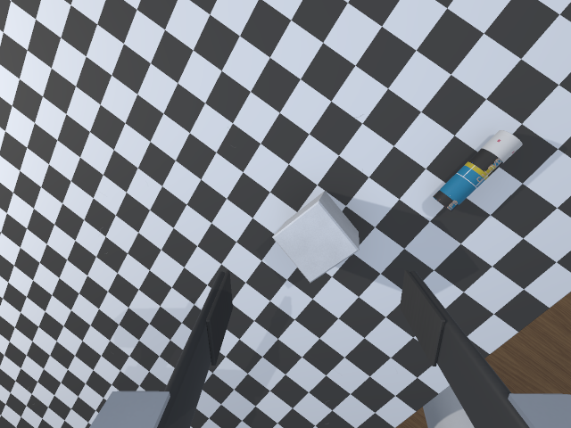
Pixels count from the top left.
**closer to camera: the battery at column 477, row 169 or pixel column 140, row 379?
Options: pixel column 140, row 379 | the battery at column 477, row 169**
the battery at column 477, row 169

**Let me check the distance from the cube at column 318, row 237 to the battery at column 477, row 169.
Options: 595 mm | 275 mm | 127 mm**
127 mm

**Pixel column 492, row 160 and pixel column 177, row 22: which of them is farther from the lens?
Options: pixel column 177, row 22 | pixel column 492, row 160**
pixel column 177, row 22

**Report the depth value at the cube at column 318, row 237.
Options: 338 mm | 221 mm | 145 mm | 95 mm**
221 mm

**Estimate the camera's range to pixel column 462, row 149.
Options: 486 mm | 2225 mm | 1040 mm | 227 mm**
227 mm

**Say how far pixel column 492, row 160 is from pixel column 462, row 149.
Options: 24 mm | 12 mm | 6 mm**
24 mm

